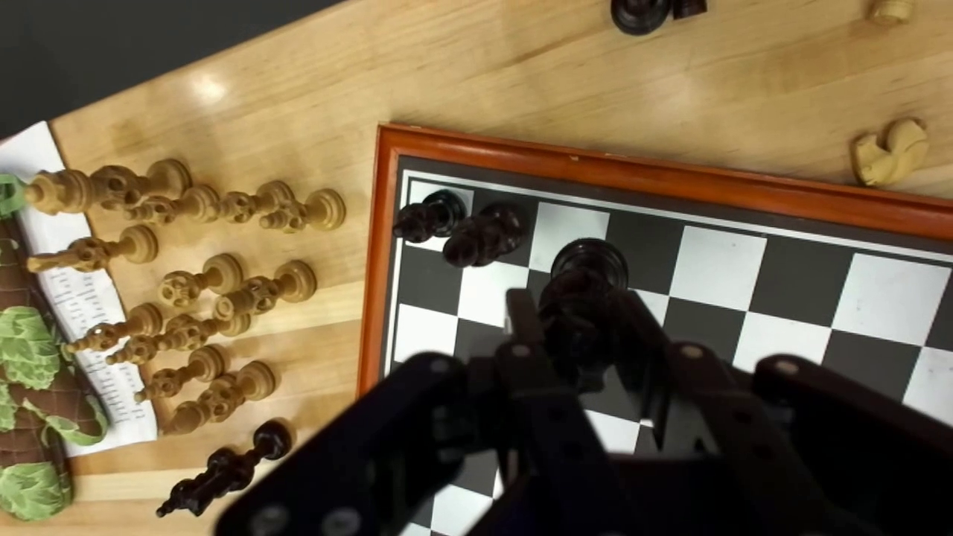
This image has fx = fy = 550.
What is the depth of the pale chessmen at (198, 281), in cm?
36.5
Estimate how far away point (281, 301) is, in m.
0.40
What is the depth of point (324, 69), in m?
0.36
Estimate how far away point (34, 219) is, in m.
0.46
